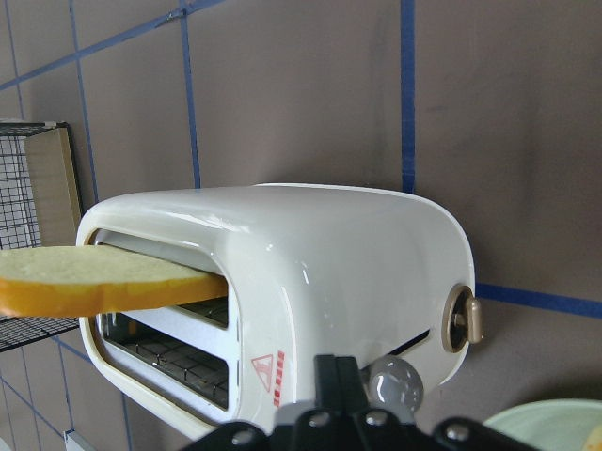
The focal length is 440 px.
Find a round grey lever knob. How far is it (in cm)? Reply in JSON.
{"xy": [392, 383], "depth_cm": 17.1}
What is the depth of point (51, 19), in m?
0.63
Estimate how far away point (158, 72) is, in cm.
47.9
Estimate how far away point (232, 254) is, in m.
0.19
